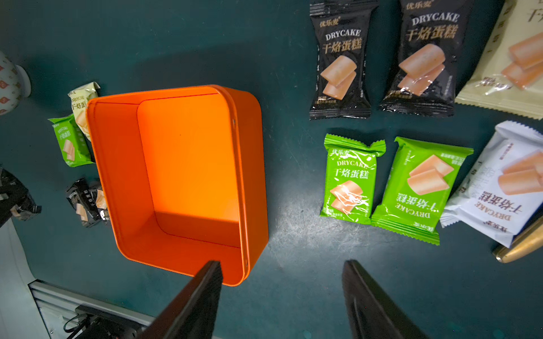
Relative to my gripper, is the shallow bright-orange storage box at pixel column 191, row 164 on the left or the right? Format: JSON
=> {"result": "left"}
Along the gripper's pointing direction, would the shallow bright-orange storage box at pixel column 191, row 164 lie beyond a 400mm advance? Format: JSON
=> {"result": false}
